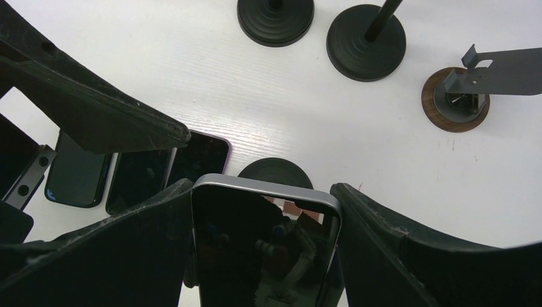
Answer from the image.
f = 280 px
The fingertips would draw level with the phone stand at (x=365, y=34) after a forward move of 28 centimetres.
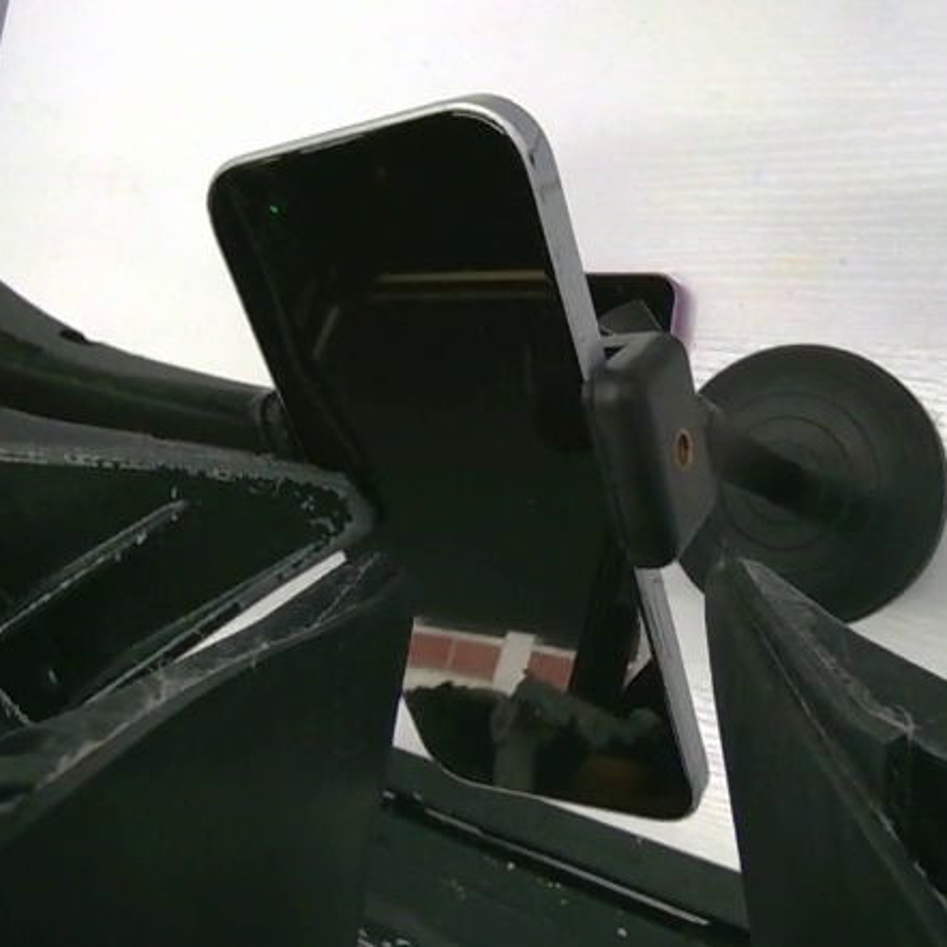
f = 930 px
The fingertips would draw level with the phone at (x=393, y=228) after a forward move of 5 centimetres.
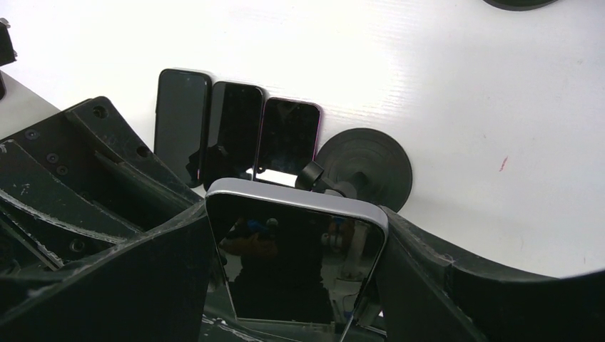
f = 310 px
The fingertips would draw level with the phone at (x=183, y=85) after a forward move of 25 centimetres.
